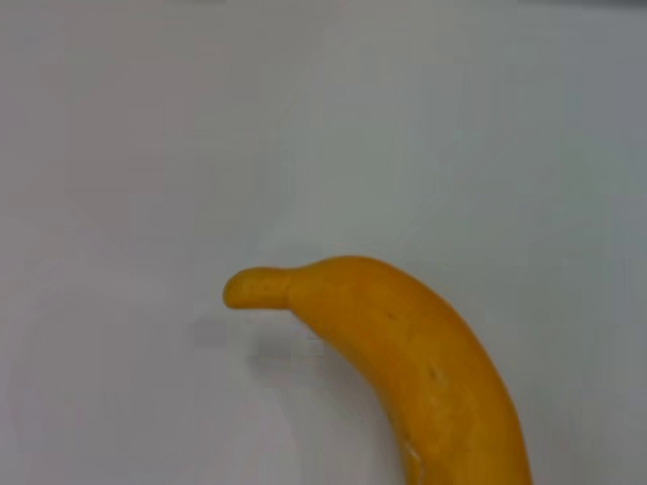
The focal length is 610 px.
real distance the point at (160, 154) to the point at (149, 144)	0.9 centimetres.
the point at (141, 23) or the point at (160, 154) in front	The point at (160, 154).
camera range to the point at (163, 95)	33.9 centimetres.
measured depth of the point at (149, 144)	31.9 centimetres.
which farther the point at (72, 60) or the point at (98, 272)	The point at (72, 60).
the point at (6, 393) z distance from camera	24.4 centimetres.
